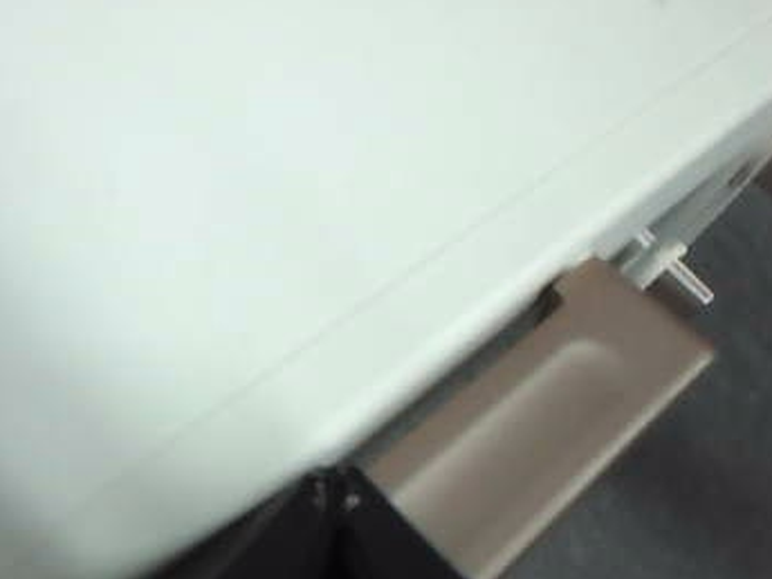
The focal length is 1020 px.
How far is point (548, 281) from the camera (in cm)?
16.6
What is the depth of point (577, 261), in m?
0.17
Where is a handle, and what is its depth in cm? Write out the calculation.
Location: (544, 420)
Endpoints: (491, 366), (598, 472)
Apparent size = √((598 − 491)² + (472 − 366)²) = 151 px
Physical size ≈ 2.2 cm
Depth = focal length × physical size / apparent size = 1020 × 2.2 / 151 = 14.9 cm
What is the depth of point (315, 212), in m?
0.15
